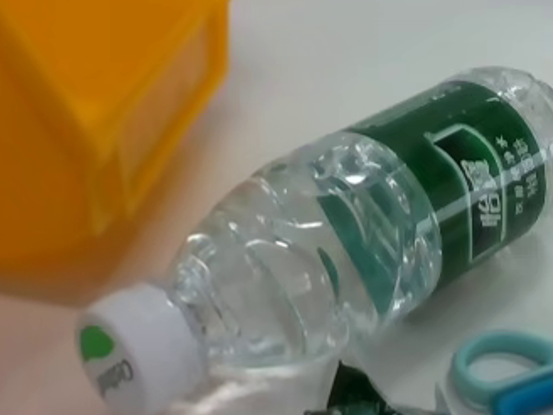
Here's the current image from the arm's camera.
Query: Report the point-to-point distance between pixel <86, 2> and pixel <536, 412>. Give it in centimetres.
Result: about 23.8 centimetres
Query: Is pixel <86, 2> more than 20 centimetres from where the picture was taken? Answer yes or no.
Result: yes
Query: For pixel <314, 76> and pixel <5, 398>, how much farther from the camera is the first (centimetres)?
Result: about 17.2 centimetres
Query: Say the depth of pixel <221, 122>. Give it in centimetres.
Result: about 43.6 centimetres
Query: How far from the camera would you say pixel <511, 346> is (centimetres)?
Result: about 30.9 centimetres
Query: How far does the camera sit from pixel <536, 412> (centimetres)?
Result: about 29.0 centimetres
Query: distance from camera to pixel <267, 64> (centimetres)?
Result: about 48.1 centimetres
